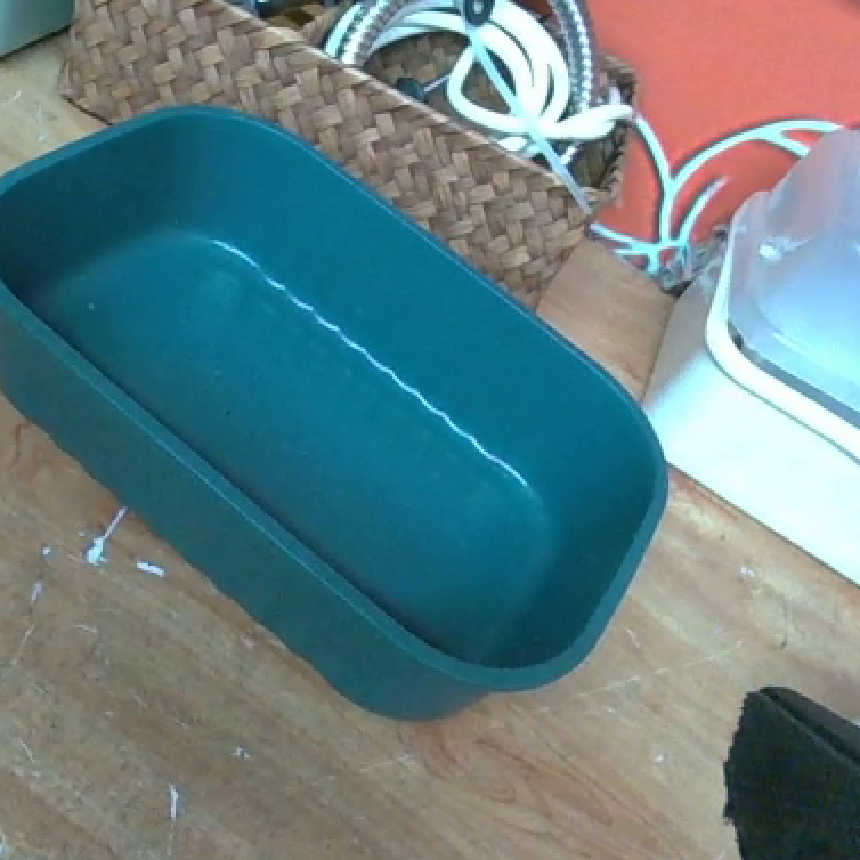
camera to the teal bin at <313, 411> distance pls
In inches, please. Approx. 14.4 in
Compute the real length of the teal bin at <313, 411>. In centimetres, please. Approx. 24.2 cm
